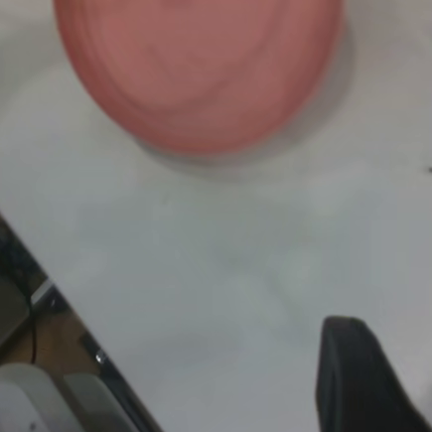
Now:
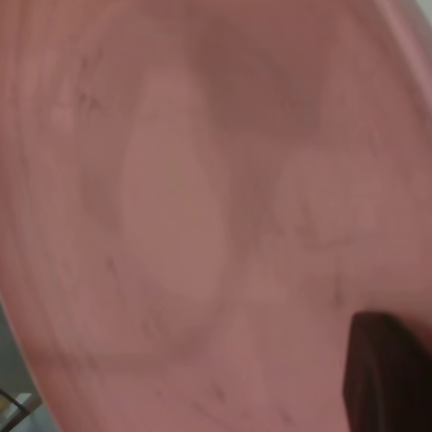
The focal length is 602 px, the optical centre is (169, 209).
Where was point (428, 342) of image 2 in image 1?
moved
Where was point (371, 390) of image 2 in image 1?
on the gripper
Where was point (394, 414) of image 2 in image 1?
on the gripper
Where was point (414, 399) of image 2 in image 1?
on the gripper
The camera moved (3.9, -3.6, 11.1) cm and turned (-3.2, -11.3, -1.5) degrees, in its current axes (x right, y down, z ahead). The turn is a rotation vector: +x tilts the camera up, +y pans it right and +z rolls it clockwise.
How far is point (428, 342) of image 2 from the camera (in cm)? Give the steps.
Match in image 1: it moved, so can't triangulate
Depth ≈ 11.2 cm
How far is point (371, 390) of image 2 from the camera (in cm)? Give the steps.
Match in image 1: it moves with the camera, so can't triangulate
Depth ≈ 9.7 cm
